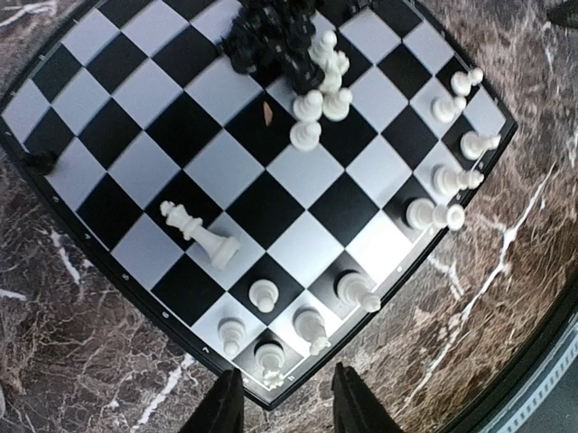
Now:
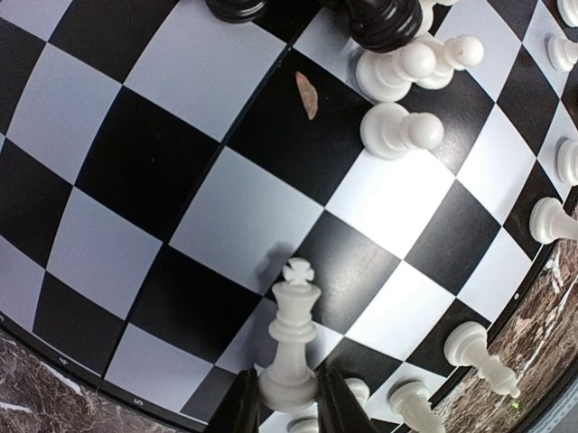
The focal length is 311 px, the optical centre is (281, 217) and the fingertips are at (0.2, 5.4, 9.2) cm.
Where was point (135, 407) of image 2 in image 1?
[122, 282]
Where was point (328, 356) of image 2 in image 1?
[254, 264]
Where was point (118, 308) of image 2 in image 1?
[142, 201]
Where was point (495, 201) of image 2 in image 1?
[375, 191]
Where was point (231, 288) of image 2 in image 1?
[209, 201]
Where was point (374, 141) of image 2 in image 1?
[295, 139]
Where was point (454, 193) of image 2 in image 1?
[343, 179]
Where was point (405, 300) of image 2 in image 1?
[307, 239]
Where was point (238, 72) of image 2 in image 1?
[237, 96]
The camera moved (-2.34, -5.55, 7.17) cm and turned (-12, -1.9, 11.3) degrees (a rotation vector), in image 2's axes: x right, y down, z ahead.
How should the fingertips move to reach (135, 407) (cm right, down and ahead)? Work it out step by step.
Same point in image 1: (122, 282)
Lens distortion: too large to triangulate
Estimated depth ≈ 9.8 cm
Right of the camera ≈ -5.8 cm
Down from the camera ≈ 7.5 cm
Offset = (right, down, depth) - fingertips = (-5.8, 7.5, 9.8) - (0.2, 5.4, 9.2) = (-6.0, 2.1, 0.6) cm
Between the fingers? no
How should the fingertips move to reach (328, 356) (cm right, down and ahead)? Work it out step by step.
Same point in image 1: (254, 264)
Lens distortion: too large to triangulate
Estimated depth ≈ 9.9 cm
Right of the camera ≈ 1.6 cm
Down from the camera ≈ 4.8 cm
Offset = (right, down, depth) - fingertips = (1.6, 4.8, 9.9) - (0.2, 5.4, 9.2) = (1.4, -0.6, 0.7) cm
Between the fingers? maybe
